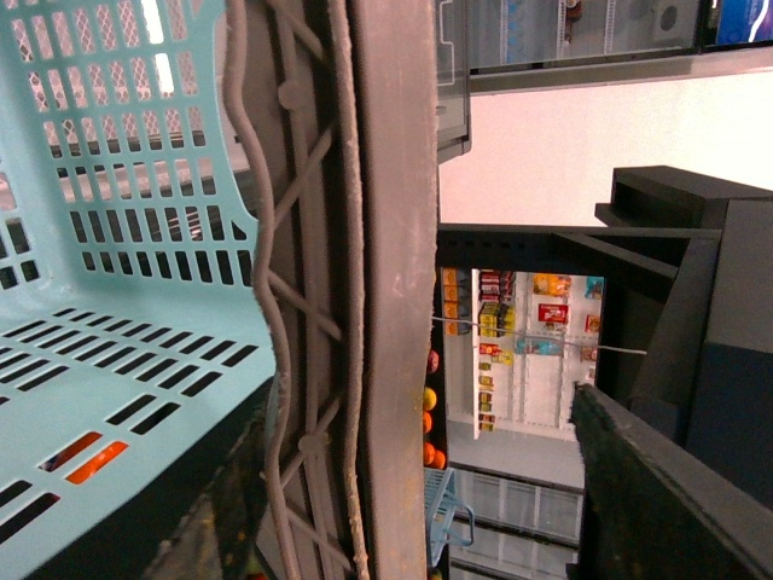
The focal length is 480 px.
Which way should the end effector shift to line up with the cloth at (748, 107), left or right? No cloth visible.
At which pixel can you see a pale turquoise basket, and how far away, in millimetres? (122, 303), 321 mm
